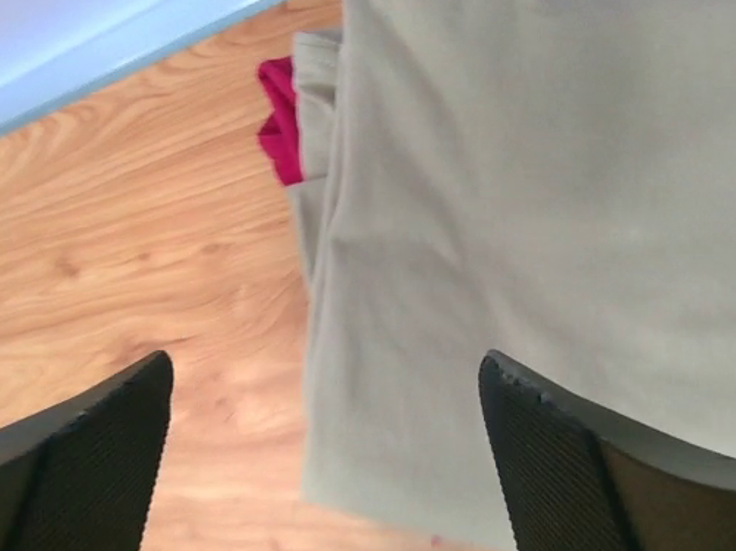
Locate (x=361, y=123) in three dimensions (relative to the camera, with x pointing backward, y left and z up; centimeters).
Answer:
(-22.3, 0.3, 5.9)

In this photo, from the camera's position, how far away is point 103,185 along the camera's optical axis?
0.307m

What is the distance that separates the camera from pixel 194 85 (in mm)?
283

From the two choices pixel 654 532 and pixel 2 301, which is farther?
pixel 2 301

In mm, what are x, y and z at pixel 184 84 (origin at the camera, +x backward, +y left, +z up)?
(-285, 94, 98)

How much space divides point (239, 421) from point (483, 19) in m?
0.216

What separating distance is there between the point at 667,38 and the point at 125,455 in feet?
0.682

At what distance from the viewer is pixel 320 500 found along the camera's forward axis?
26.6 centimetres

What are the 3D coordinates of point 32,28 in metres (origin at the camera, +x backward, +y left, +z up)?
(-0.279, 0.171, 0.126)

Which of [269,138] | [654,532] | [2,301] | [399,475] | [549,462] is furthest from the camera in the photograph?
[2,301]

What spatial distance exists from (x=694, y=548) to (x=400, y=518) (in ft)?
0.628

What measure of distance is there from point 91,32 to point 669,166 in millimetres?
281

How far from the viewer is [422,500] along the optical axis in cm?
23.2

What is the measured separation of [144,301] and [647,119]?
0.250 m

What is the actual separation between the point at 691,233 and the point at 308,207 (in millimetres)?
151

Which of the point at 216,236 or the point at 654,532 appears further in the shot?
the point at 216,236

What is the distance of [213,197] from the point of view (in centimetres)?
28.5

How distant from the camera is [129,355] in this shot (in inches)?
12.21

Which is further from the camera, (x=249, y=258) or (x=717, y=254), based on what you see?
(x=249, y=258)

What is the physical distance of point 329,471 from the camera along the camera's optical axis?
255 mm

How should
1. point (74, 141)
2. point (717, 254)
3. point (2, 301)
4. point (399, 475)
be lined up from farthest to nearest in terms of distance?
point (2, 301) > point (74, 141) > point (399, 475) > point (717, 254)

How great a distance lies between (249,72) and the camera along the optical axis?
273 millimetres

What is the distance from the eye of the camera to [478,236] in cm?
21.5
